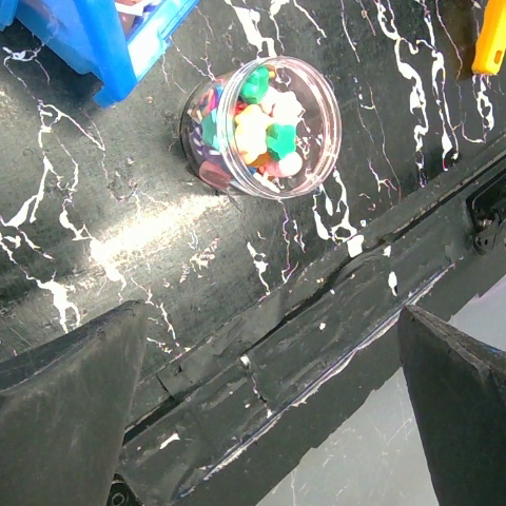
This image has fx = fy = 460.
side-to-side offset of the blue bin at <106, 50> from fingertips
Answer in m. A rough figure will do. 0.07 to the left
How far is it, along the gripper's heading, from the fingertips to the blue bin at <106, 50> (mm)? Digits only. 101
